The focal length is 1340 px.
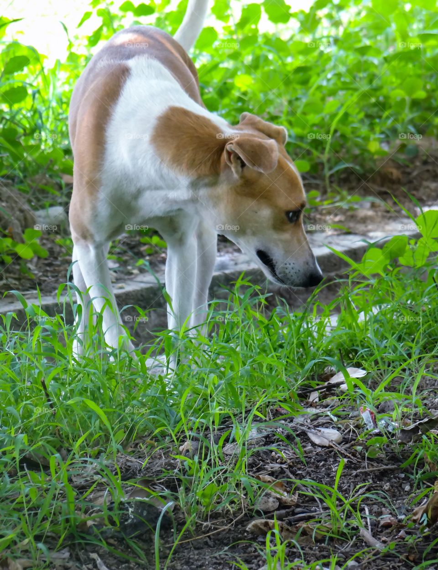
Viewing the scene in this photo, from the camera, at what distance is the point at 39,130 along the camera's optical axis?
9.52 metres

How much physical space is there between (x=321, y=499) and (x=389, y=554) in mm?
551

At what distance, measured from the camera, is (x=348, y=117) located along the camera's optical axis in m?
12.4

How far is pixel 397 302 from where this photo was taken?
6555 millimetres

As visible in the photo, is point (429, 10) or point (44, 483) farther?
point (429, 10)

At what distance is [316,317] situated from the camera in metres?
6.64

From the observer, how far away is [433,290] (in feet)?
22.1

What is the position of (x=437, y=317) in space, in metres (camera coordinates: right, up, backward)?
(1.02, -0.15, -6.24)

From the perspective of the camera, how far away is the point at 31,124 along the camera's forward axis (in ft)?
32.1

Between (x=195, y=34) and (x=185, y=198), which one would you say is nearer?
(x=185, y=198)

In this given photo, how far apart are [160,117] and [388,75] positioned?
752 centimetres

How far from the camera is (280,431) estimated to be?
199 inches

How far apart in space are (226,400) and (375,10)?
29.3ft

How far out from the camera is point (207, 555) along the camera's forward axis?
12.4 ft

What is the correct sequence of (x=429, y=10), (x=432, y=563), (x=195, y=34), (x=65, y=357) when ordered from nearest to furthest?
1. (x=432, y=563)
2. (x=65, y=357)
3. (x=195, y=34)
4. (x=429, y=10)

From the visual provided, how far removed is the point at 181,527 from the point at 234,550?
0.77 ft

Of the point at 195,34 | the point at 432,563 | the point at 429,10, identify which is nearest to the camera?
the point at 432,563

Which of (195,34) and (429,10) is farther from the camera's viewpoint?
(429,10)

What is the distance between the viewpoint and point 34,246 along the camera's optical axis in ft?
28.0

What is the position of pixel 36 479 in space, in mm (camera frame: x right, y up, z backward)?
(-564, -600, -4133)

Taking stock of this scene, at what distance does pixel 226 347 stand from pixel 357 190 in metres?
7.21

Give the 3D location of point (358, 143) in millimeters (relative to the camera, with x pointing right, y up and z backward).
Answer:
(1329, 1340, -12719)

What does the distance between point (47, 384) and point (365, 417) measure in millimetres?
1186
